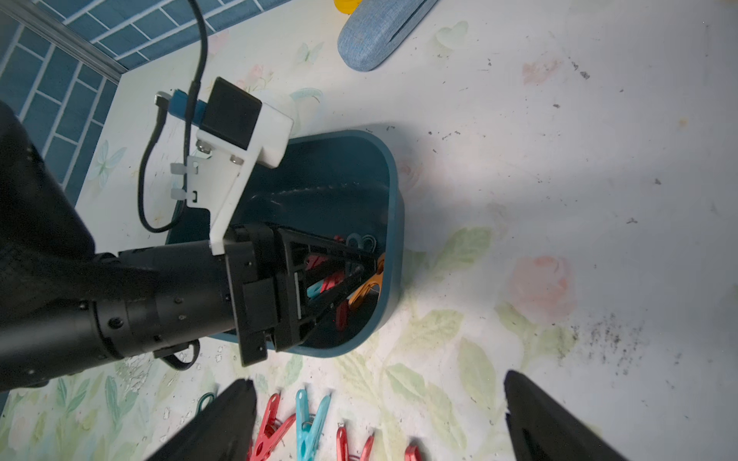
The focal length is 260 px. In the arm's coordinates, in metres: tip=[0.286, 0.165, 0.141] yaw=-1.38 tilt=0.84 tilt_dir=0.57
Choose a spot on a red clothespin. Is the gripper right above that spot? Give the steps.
Red clothespin: pixel (270, 436)
Spot straight below the gripper: (434, 354)
Offset right in the picture ≈ -0.152 m
Offset up in the picture ≈ -0.071 m
Picture right, in the arm's axes = (cos(yaw), sin(yaw)) = (cos(-1.38), sin(-1.38)) = (0.190, -0.982)
Picture up, in the arm's axes = (-sin(yaw), cos(yaw)) = (0.982, 0.190)
Move = offset right × picture right + offset up × picture up = -0.152 × (0.190, -0.982) + (-0.071) × (0.982, 0.190) = (-0.099, 0.136) m
New position = tip + move = (0.286, 0.165) + (-0.099, 0.136) = (0.187, 0.301) m
Length of the move = √((-0.099)² + 0.136²) = 0.168 m
Lined up (within 0.02 m)? 0.168 ≥ 0.02, so no
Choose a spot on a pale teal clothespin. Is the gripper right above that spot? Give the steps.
Pale teal clothespin: pixel (308, 426)
Spot straight below the gripper: (434, 354)
Offset right in the picture ≈ -0.113 m
Offset up in the picture ≈ -0.060 m
Picture right, in the arm's axes = (cos(yaw), sin(yaw)) = (cos(-1.38), sin(-1.38)) = (0.190, -0.982)
Picture up, in the arm's axes = (-sin(yaw), cos(yaw)) = (0.982, 0.190)
Move = offset right × picture right + offset up × picture up = -0.113 × (0.190, -0.982) + (-0.060) × (0.982, 0.190) = (-0.080, 0.100) m
New position = tip + move = (0.286, 0.165) + (-0.080, 0.100) = (0.206, 0.265) m
Length of the move = √((-0.080)² + 0.100²) = 0.128 m
Lined up (within 0.02 m)? 0.128 ≥ 0.02, so no
